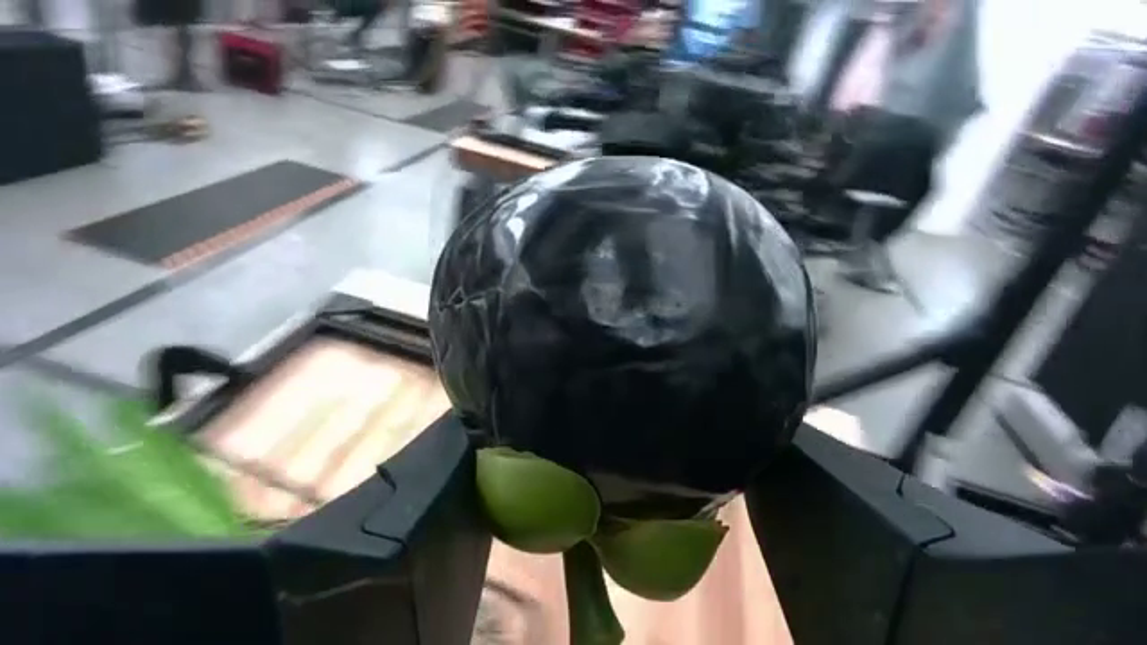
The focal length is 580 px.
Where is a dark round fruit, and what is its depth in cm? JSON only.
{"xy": [622, 319], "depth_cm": 8.0}
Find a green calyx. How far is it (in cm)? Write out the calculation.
Location: (540, 498)
Edges: (481, 500), (599, 500)
Span in pixels = 599 − 481 = 118 px
Actual span ≈ 1.7 cm
Distance = focal length × actual span / span in pixels = 580 × 1.7 / 118 = 8.4 cm
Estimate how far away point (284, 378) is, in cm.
64.3
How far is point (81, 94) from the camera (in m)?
2.93
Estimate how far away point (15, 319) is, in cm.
192.5
